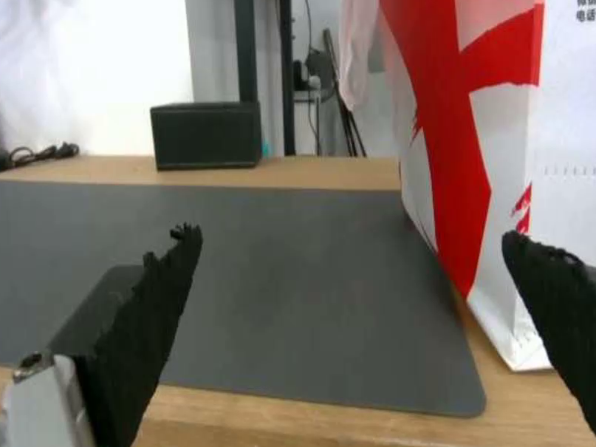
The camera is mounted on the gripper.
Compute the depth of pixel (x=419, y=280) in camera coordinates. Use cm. 31.9
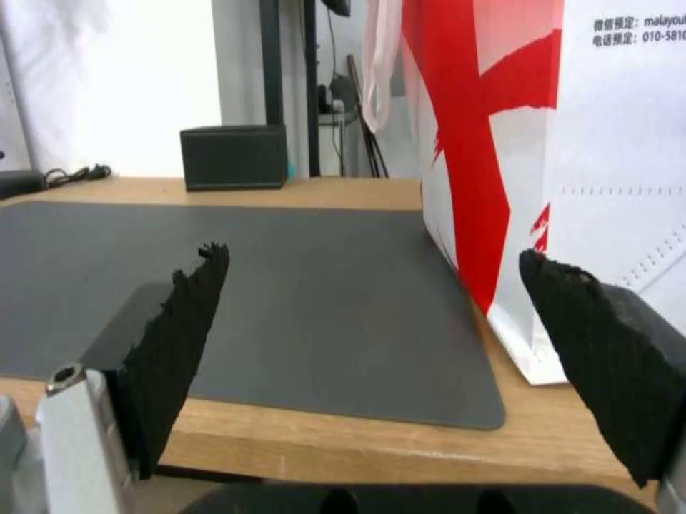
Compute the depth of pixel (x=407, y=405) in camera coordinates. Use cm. 21.8
